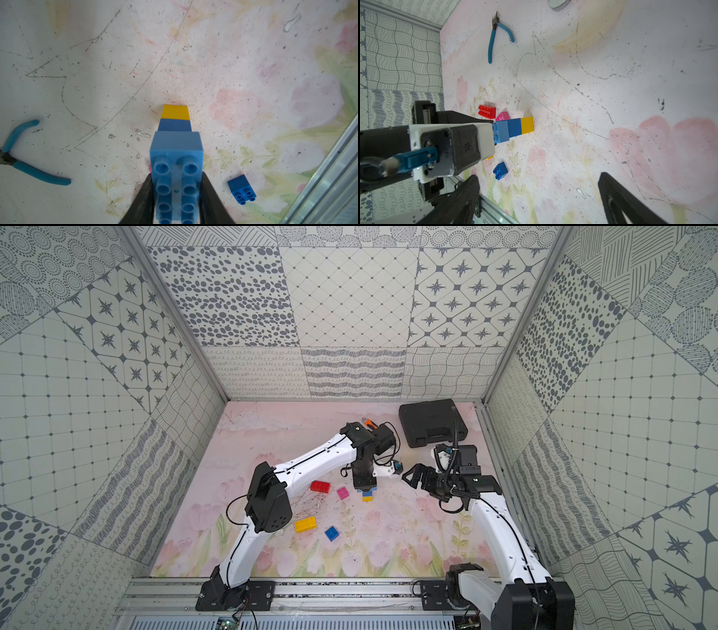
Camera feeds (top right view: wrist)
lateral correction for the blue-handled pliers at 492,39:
Left
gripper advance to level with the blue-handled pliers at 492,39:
34.6 centimeters
